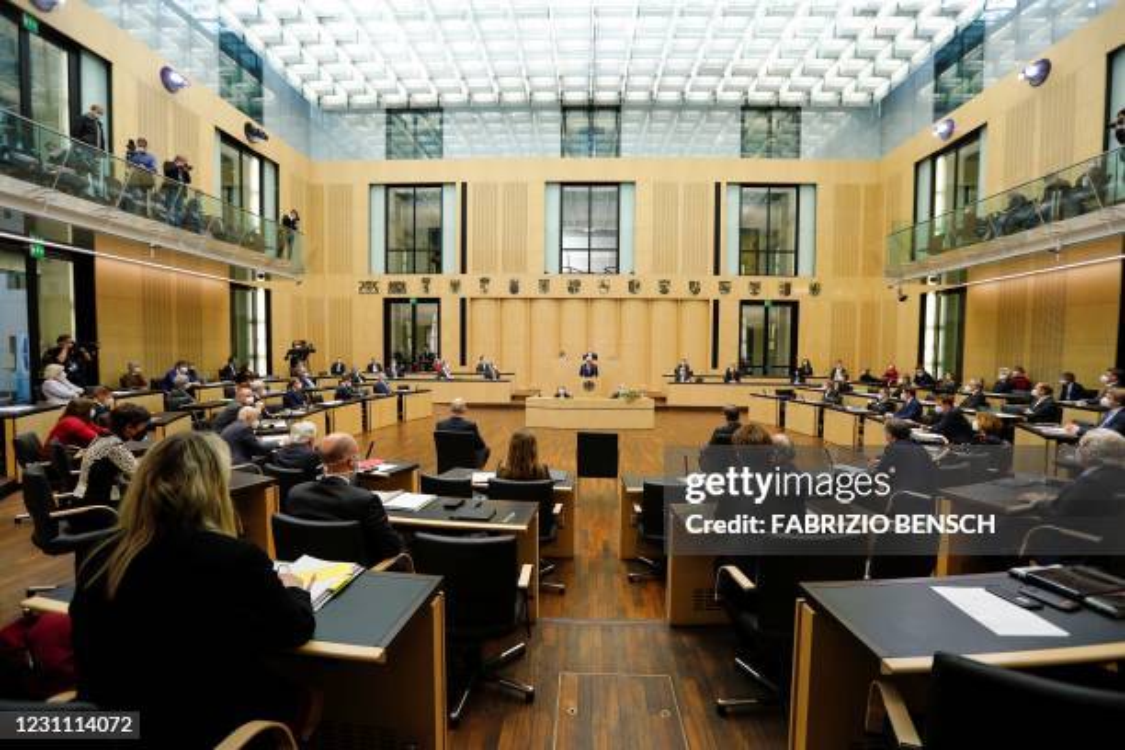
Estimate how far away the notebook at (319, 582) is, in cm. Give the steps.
Edges: (274, 569), (365, 569)
Physical size ≈ 33.5 cm
Size in pixels = 365 − 274 = 91 px
Focal length ≈ 580 px
Depth = focal length × physical size ÷ size in pixels = 580 × 33.5 ÷ 91 = 213.5 cm
